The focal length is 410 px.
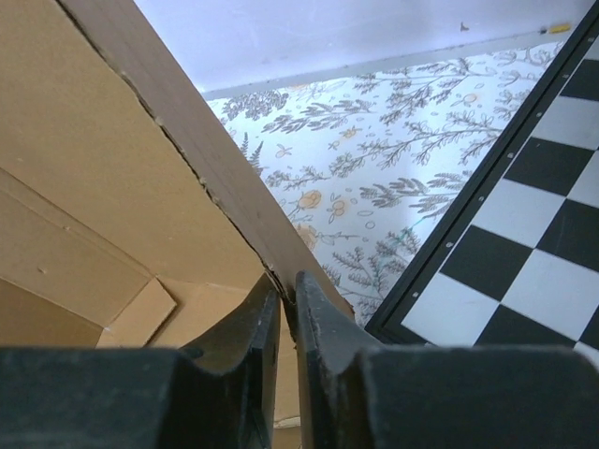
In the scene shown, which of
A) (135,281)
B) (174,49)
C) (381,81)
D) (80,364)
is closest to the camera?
(80,364)

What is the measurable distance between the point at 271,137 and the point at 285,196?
0.078 meters

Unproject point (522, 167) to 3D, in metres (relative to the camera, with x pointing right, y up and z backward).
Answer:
(0.132, 0.033, -0.242)

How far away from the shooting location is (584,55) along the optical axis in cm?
26.9

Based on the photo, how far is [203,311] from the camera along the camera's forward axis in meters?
0.287

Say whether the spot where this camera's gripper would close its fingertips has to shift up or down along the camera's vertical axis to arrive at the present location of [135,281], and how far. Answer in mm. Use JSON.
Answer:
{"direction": "down", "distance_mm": 24}

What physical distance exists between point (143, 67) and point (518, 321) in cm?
19.6

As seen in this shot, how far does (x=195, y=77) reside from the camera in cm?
48.0

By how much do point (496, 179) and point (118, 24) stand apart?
8.75 inches

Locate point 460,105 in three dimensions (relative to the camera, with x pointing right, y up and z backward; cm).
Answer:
(12.3, 9.1, -31.2)

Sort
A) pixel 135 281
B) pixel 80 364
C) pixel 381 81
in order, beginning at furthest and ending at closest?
pixel 381 81, pixel 135 281, pixel 80 364

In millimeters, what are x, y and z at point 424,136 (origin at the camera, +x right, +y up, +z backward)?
(95, 67, -310)

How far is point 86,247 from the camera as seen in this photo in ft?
0.898

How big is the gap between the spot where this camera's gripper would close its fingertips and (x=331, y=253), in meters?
0.140

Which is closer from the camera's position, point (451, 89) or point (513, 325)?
point (513, 325)

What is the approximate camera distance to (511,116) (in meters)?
0.289

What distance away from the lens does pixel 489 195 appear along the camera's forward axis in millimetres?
241

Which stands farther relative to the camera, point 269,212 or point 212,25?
point 212,25

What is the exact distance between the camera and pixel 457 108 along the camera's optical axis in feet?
1.023

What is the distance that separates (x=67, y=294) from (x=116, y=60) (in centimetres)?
23.7

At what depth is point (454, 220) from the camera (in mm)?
239

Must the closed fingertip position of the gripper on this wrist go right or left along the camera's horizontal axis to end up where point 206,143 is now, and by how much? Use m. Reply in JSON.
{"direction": "left", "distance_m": 0.021}

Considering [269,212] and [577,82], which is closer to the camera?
[269,212]

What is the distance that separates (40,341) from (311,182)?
0.224 metres

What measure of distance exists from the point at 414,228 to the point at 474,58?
16.5 centimetres

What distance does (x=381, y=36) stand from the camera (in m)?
0.371

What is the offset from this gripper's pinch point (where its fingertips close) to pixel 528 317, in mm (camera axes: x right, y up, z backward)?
(116, -25, -49)
